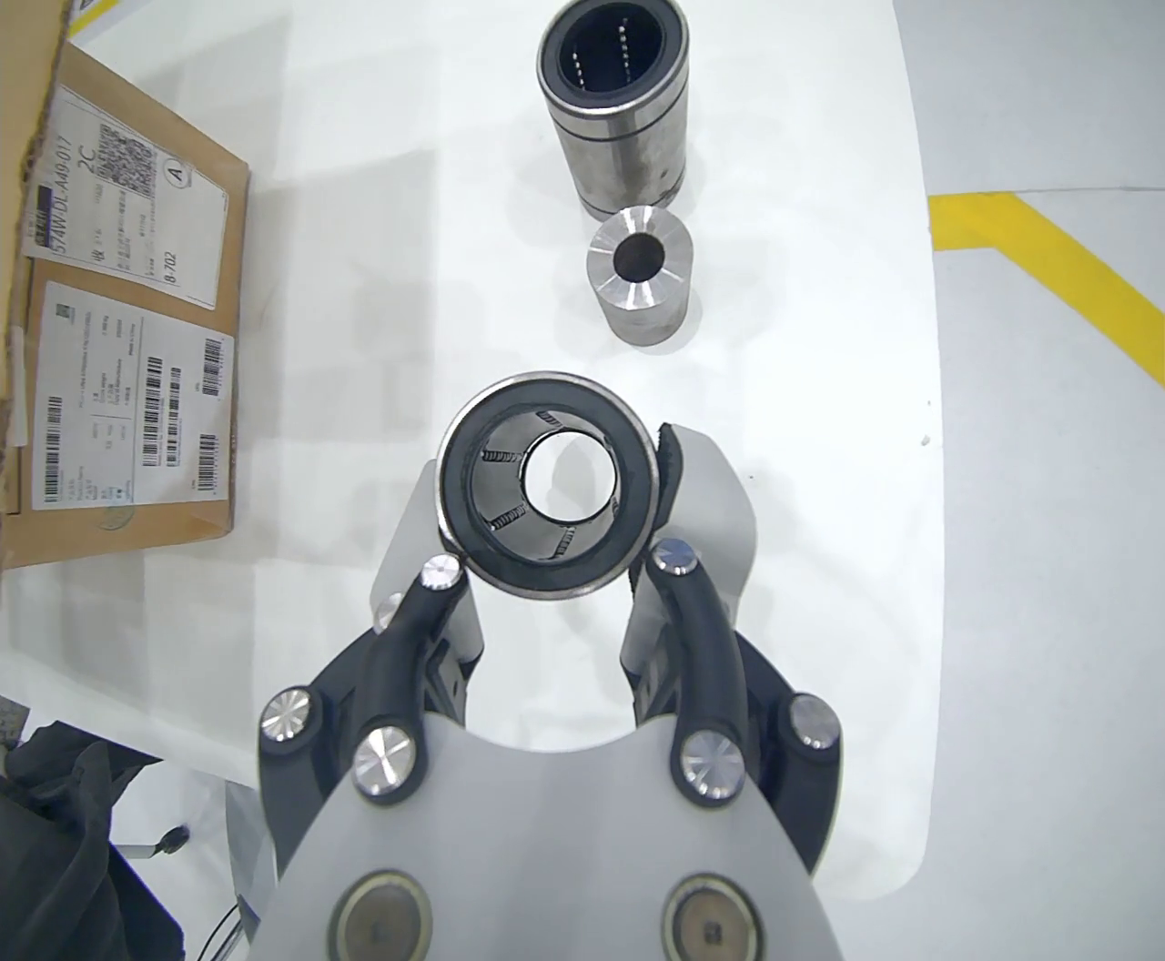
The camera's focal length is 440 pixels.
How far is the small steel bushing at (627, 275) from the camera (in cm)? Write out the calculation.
Physical size: about 3.6 cm
Edges: (588, 275), (690, 275)
Size in pixels = 690 - 588 = 102 px
Depth = focal length * physical size / size in pixels = 440 * 3.6 / 102 = 15.5 cm
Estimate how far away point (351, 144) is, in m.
0.242
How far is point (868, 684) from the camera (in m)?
0.173
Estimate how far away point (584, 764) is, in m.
0.058
